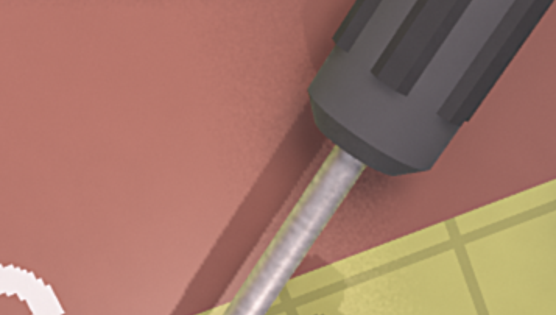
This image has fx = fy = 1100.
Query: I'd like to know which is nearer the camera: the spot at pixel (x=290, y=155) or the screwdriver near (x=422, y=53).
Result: The screwdriver near (x=422, y=53).
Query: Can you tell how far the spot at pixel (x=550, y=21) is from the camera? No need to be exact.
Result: Approximately 15 centimetres.
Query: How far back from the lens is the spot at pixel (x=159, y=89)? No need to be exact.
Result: Approximately 15 centimetres.
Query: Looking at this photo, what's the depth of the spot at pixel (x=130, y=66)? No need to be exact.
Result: Approximately 15 centimetres.
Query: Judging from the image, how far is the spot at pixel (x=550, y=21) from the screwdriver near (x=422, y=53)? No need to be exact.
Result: Approximately 3 centimetres.
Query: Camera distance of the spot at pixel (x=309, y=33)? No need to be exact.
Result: Approximately 15 centimetres.
